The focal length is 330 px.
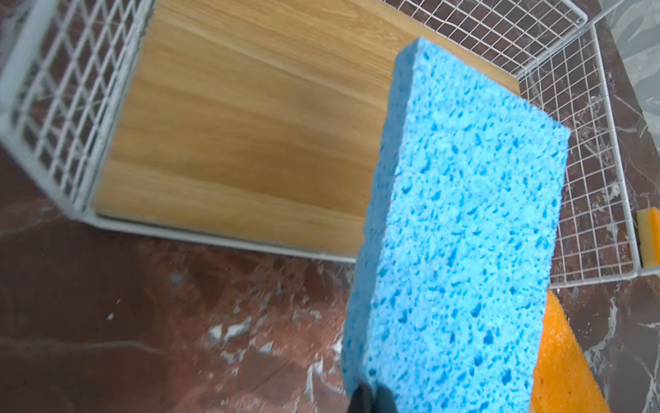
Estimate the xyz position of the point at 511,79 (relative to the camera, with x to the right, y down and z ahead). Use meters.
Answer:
(0.181, -0.117, 0.305)

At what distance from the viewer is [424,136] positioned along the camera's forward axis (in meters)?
0.097

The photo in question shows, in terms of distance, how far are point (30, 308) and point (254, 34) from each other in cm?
16.3

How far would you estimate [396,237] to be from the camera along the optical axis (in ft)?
0.303

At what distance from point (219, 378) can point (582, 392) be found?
10.12 inches

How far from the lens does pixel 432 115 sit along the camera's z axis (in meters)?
0.099

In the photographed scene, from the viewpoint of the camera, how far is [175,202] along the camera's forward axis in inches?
6.48

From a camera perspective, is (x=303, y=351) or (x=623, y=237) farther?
(x=623, y=237)

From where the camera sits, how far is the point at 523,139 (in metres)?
0.110

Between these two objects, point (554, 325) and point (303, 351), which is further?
point (554, 325)

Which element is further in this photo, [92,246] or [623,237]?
[623,237]

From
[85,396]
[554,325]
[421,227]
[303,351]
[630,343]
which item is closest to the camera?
[421,227]

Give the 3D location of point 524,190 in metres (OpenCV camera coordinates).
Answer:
(0.071, -0.006, 0.110)

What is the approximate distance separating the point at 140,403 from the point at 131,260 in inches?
2.27

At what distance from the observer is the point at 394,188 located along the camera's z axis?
0.093 metres

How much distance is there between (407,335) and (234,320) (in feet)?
0.347

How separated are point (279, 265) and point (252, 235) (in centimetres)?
2.4

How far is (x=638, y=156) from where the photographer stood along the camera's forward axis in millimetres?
402

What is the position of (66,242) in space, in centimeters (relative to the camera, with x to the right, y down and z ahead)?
(-11.1, 1.5, 15.6)

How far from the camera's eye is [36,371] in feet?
0.462

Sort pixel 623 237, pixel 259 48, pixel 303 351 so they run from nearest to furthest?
pixel 303 351
pixel 259 48
pixel 623 237

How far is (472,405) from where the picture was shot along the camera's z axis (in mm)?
98

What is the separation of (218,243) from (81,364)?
0.224 ft
